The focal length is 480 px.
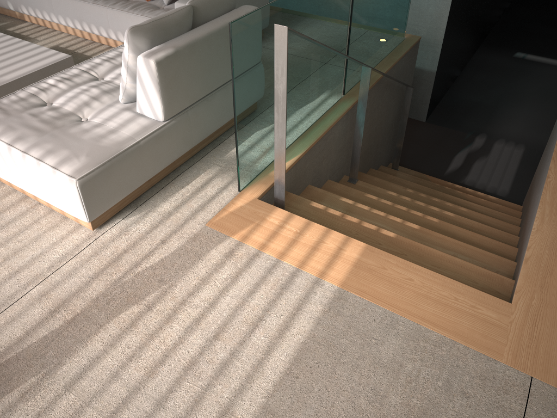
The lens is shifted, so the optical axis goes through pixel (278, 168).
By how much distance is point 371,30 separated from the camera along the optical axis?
375 centimetres

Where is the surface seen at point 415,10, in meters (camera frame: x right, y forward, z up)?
(1.60, 5.60, 1.85)

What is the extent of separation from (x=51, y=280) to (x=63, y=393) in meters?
0.59

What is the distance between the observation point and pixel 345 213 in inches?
122

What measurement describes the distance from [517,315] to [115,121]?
7.16ft

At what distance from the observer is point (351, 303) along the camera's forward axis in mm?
2124

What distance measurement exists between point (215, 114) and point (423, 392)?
6.26 feet

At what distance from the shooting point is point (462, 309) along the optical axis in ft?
6.89

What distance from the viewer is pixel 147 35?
248 centimetres

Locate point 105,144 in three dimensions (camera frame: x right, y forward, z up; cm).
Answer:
(-88, 243, 12)

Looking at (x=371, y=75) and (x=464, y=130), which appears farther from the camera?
(x=464, y=130)

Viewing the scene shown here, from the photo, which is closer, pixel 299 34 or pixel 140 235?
pixel 299 34

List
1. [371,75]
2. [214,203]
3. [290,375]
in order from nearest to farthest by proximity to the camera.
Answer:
1. [290,375]
2. [214,203]
3. [371,75]

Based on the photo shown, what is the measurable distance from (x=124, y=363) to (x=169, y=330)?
0.21 meters

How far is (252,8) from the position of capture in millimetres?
3026

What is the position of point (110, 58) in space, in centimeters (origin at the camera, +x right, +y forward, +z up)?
(-113, 322, 74)

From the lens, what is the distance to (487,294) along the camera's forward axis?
217 centimetres

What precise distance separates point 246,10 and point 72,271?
1813 millimetres

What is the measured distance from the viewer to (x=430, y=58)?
228 inches

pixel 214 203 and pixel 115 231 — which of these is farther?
pixel 214 203

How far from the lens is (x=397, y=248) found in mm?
2623

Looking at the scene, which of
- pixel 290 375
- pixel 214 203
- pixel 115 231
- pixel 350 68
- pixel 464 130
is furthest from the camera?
pixel 464 130

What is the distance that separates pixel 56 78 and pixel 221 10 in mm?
1104
